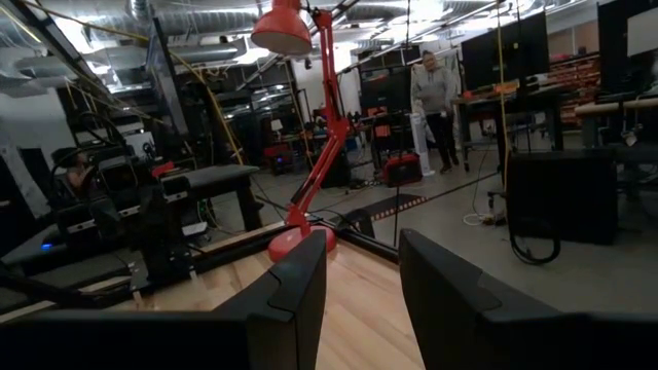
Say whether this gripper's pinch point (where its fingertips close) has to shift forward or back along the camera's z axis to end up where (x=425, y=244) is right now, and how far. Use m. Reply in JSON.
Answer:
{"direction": "back", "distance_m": 0.018}

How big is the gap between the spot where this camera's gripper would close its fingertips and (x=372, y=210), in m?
3.491

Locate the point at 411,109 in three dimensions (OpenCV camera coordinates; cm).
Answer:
(109.5, -106.3, 461.9)

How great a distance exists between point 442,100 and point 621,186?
240.8 centimetres

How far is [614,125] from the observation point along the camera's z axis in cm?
213.0

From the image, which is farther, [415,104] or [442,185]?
[415,104]

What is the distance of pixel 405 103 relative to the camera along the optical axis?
4763mm

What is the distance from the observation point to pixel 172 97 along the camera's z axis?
105.8 centimetres

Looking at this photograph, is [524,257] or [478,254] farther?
[478,254]

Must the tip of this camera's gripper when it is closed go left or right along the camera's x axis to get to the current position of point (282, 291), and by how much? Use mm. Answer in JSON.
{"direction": "left", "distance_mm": 20}

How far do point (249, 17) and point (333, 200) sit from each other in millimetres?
2541

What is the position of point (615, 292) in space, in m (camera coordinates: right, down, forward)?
(1.321, 0.495, 1.548)

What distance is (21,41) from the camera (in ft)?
12.103

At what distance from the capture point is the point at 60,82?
397.7cm

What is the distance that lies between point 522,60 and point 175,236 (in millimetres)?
2634

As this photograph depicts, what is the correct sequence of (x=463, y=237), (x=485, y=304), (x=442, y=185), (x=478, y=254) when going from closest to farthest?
(x=485, y=304)
(x=478, y=254)
(x=463, y=237)
(x=442, y=185)

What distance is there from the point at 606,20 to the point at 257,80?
4.272 metres

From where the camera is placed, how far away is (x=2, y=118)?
3.833m

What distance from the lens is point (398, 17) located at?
5.179m

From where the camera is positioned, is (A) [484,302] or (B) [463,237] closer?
(A) [484,302]

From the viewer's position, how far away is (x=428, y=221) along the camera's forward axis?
291.7 centimetres

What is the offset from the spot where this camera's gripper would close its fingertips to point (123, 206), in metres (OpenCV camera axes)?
(-0.342, 0.013, 0.418)

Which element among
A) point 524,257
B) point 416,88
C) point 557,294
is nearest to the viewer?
point 557,294

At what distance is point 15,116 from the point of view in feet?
12.773

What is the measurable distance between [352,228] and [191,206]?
1.100 ft

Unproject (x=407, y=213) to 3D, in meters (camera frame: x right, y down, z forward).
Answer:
(0.727, 0.259, 3.241)

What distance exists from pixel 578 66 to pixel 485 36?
1.756 metres
